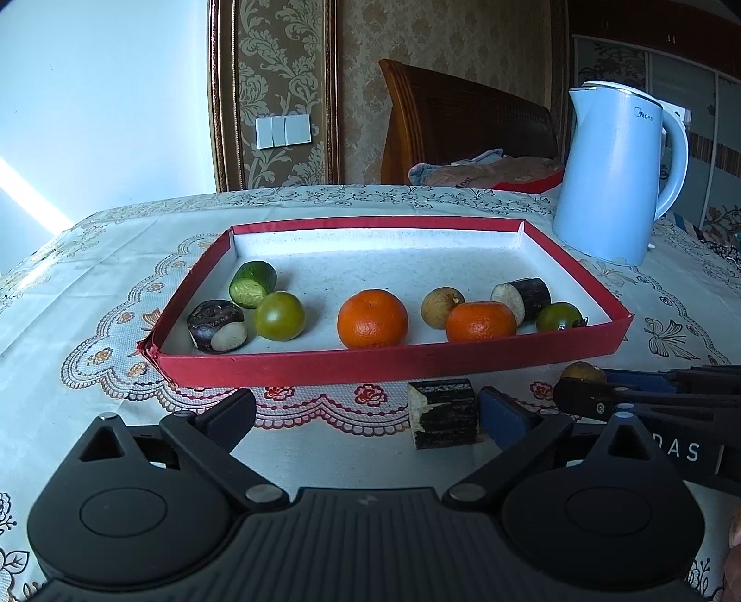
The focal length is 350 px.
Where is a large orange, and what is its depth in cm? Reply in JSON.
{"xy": [371, 318], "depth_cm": 20.1}
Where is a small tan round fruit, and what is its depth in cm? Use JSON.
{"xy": [438, 304], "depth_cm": 22.7}
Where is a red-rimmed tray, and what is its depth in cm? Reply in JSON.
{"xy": [325, 260], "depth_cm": 33.3}
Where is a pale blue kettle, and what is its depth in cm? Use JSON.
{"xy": [608, 208], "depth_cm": 34.4}
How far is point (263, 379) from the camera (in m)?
0.19
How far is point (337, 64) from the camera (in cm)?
89.0
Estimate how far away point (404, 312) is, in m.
0.21
